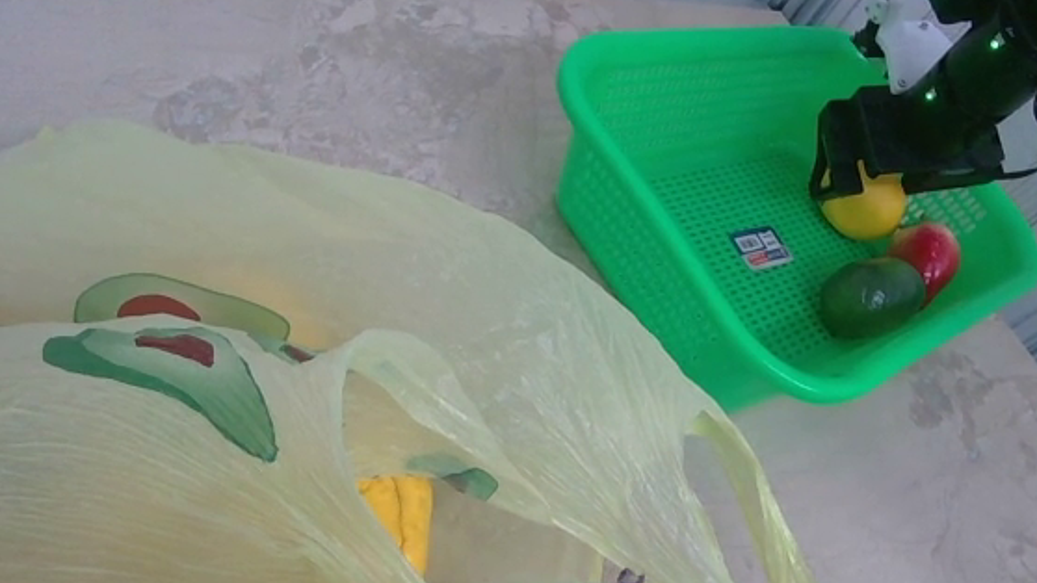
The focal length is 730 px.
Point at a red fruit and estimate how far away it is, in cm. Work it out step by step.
Location: (937, 255)
Endpoints: (909, 229), (949, 283)
Span in the image = sqrt((949 - 909)^2 + (283 - 229)^2) = 67 px
True span ≈ 5.2 cm
Depth = focal length * true span / span in the image = 730 * 5.2 / 67 = 56.7 cm
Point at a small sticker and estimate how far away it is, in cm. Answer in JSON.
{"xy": [759, 246], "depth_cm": 56.3}
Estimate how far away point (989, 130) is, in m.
0.46
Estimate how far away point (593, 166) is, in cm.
41.6
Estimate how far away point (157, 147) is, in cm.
28.3
